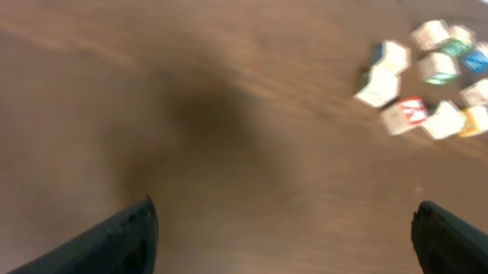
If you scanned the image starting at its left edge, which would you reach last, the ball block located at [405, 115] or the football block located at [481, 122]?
The football block
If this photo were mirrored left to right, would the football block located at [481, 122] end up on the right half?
No
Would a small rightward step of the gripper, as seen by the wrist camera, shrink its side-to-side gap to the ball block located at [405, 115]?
Yes
